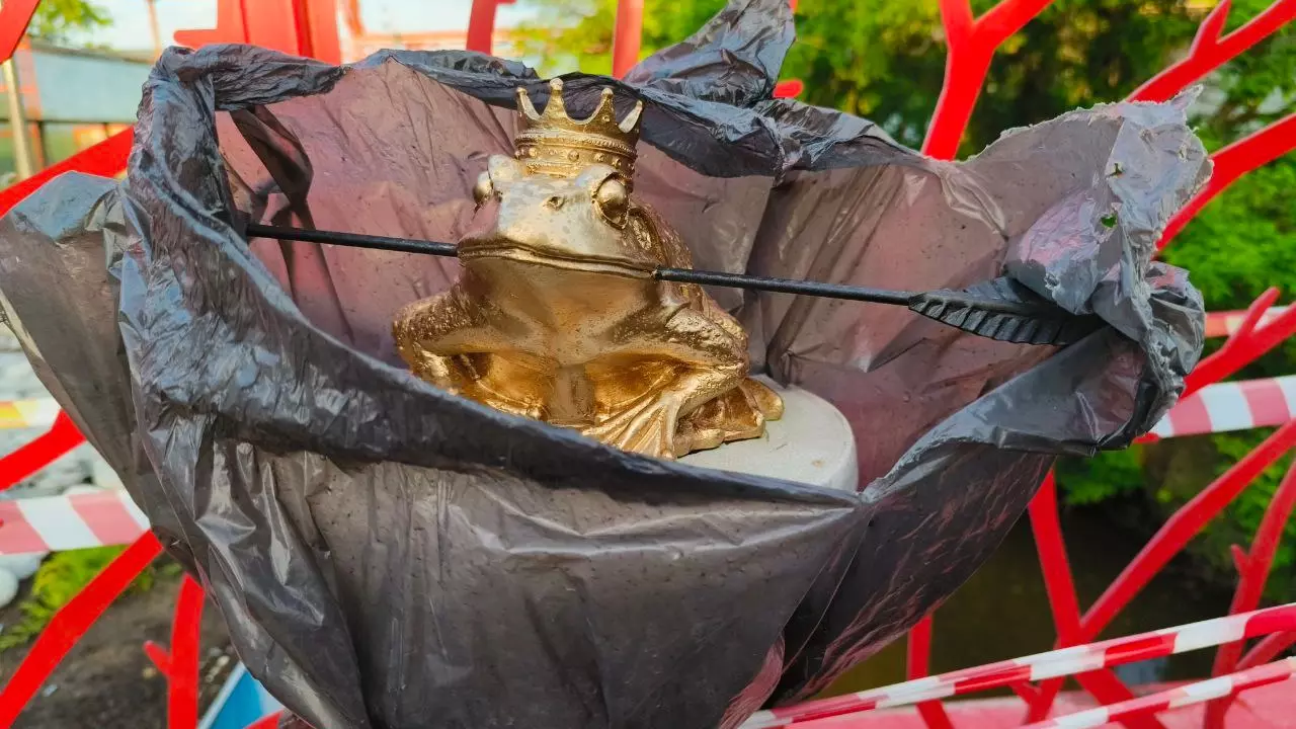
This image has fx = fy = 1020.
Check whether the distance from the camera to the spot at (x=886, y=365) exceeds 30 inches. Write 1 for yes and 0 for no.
1
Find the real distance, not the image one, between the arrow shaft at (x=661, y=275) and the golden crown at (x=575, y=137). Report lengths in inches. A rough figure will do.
5 inches
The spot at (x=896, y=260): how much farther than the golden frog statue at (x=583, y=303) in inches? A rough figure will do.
6 inches
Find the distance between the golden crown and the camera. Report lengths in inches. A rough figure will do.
34 inches
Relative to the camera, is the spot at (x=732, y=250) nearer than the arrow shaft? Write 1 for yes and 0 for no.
0
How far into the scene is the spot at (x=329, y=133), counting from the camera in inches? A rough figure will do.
39 inches
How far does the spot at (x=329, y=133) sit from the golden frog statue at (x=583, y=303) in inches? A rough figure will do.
13 inches
